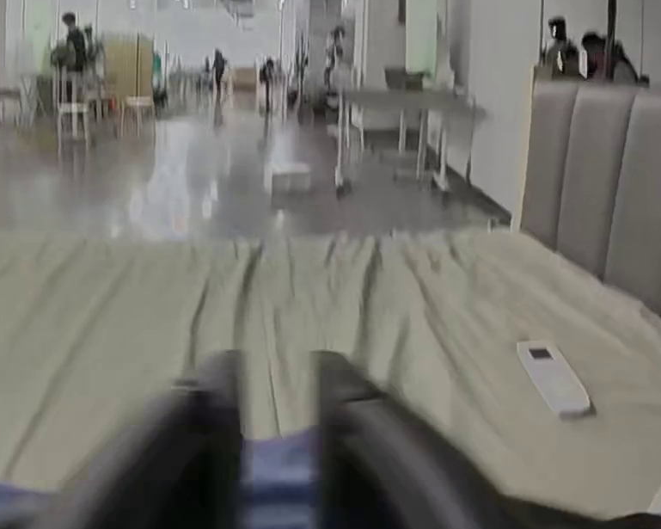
How far away does the spot at column 507, row 372 sit from the point where this was shot? A rough figure will do.
=> 0.6 m.
Measure the spot at column 517, row 66 to the spot at column 266, row 16, straight line. A rough figure will do.
=> 5.1 m.
I'm trying to figure out if the spot at column 619, row 489 or the spot at column 657, row 53 is closer to the camera. Which?
=> The spot at column 619, row 489.
Guess how far the spot at column 190, row 79 is from the lens. A rough figure will do.
=> 6.5 m.
Pick the nearer of the spot at column 338, row 215 and the spot at column 266, row 16.
=> The spot at column 338, row 215.
depth of the spot at column 517, row 66
A rough figure will do.
=> 2.6 m.
How far is it from the spot at column 619, row 489 over to the spot at column 190, row 79? A rough figure will do.
=> 7.1 m.
